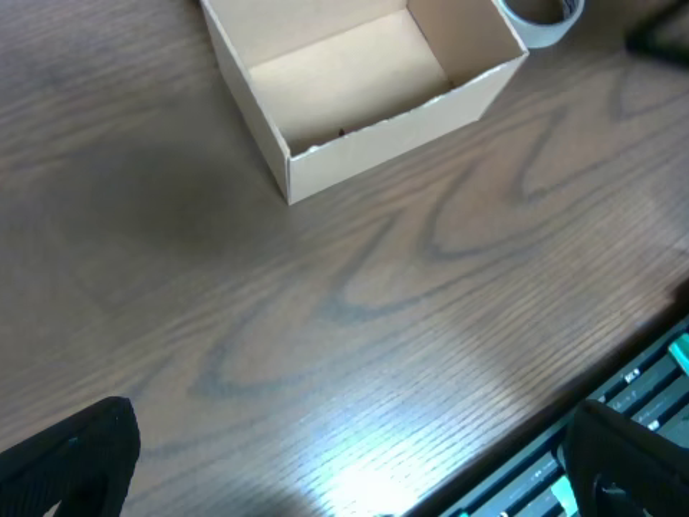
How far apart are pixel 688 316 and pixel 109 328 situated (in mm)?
472

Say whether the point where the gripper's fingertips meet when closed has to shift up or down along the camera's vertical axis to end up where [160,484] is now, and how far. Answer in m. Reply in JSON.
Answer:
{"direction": "down", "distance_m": 0.131}

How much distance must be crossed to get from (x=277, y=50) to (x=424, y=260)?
223mm

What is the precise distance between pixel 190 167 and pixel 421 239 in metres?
0.202

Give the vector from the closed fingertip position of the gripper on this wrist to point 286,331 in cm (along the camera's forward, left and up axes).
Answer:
(27.4, 4.6, -2.3)

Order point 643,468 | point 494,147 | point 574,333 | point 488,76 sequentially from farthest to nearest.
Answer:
point 494,147 > point 574,333 > point 488,76 > point 643,468

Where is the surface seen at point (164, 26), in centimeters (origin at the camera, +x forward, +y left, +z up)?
(41.4, 16.0, 20.6)

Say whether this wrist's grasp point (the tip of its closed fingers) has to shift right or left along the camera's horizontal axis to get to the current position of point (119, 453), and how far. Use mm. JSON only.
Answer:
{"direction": "left", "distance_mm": 44}

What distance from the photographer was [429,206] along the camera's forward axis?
401 mm

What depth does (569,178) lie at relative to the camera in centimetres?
41.8

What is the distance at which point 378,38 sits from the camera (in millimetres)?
429

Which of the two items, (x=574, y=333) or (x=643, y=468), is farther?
(x=574, y=333)

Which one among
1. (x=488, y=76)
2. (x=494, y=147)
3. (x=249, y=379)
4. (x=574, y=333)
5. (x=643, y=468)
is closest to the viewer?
(x=643, y=468)

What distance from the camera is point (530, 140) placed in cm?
42.3

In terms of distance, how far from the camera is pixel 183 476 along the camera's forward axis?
341 millimetres

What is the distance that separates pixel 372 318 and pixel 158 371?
0.556 feet

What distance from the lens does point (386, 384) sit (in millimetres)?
367

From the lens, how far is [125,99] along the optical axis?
1.300ft

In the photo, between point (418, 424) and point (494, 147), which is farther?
point (494, 147)

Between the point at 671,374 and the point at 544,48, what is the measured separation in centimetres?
31.5

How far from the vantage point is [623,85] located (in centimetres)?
44.4

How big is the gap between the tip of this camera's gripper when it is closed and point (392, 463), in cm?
29.0

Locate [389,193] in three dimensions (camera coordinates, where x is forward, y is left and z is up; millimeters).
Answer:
(400, -39, 56)

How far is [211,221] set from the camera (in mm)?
381

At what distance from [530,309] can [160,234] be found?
0.311 m

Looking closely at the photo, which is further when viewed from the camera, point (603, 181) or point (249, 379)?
point (603, 181)

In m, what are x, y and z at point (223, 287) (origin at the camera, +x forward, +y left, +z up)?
(0.371, 0.096, -0.023)
